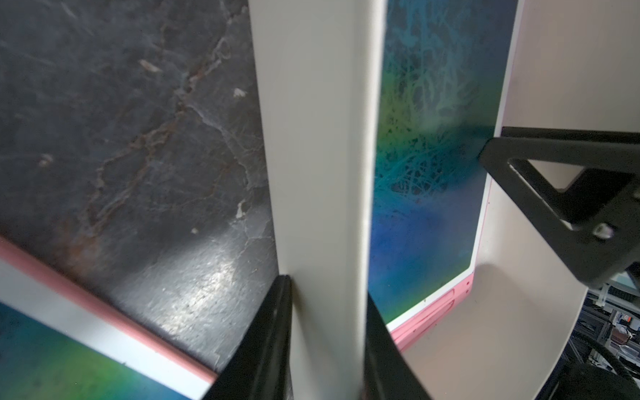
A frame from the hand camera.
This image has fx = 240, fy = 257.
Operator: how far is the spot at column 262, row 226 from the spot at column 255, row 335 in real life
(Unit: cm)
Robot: 5.0
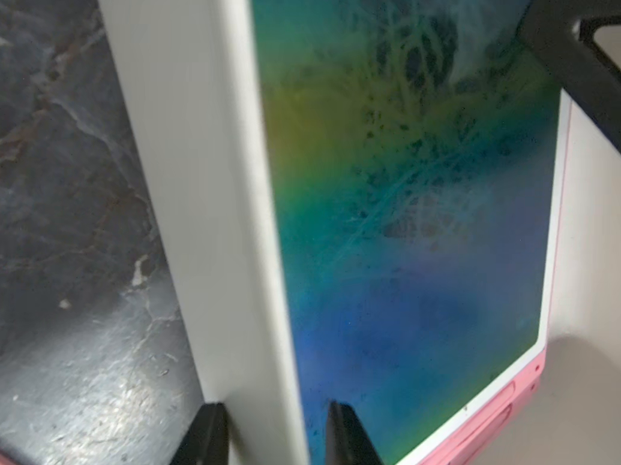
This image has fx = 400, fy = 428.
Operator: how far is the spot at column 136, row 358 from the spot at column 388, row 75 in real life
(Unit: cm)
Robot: 10.5
